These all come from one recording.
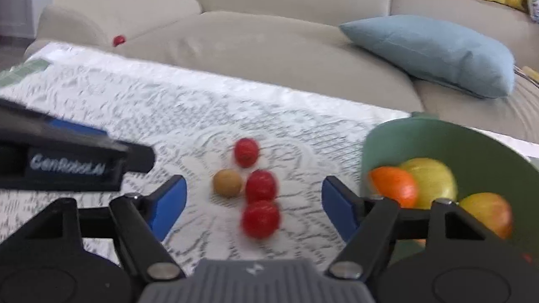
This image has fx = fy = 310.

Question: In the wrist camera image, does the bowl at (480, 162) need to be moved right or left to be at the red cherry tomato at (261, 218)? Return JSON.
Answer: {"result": "left"}

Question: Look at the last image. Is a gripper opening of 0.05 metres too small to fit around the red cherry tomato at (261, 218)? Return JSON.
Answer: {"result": false}

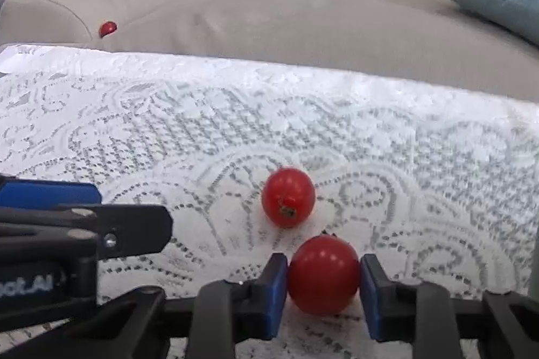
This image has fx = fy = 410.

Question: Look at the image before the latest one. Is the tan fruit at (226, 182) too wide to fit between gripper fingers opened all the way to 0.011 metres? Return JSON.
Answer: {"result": true}

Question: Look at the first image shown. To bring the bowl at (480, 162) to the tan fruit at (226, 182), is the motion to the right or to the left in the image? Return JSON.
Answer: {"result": "left"}

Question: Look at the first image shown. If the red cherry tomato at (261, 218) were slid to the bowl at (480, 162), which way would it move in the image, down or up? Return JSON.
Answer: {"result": "up"}

